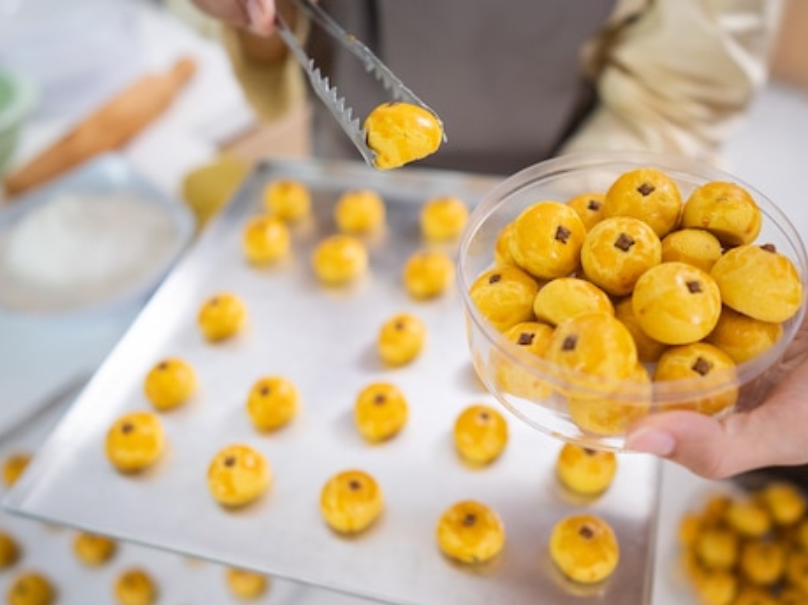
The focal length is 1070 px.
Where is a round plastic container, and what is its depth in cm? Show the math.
Position in the image: (571, 389)
Edges: (465, 301), (800, 322)
Span in pixels = sqrt((800 - 465)**2 + (322 - 301)**2) = 336 px
True span ~ 14.6 cm
Depth = focal length * true span / span in pixels = 1070 * 14.6 / 336 = 46.5 cm
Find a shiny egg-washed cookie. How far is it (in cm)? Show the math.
Position in the image: (470, 532)
Edges: (437, 526), (504, 539)
Span in pixels = sqrt((504 - 437)**2 + (539 - 526)**2) = 68 px
True span ~ 3.3 cm
Depth = focal length * true span / span in pixels = 1070 * 3.3 / 68 = 51.9 cm
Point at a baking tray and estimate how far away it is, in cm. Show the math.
Position in the image: (330, 435)
Edges: (129, 335), (646, 577)
Span in pixels = sqrt((646 - 129)**2 + (577 - 335)**2) = 571 px
True span ~ 29.9 cm
Depth = focal length * true span / span in pixels = 1070 * 29.9 / 571 = 56.0 cm
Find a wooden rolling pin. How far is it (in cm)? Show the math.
Position in the image: (104, 127)
Edges: (6, 192), (194, 67)
Span in pixels = sqrt((194 - 6)**2 + (192 - 67)**2) = 226 px
True span ~ 19.8 cm
Depth = focal length * true span / span in pixels = 1070 * 19.8 / 226 = 93.7 cm
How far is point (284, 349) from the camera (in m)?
0.61
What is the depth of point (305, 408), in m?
0.58
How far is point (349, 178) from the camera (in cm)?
70.4
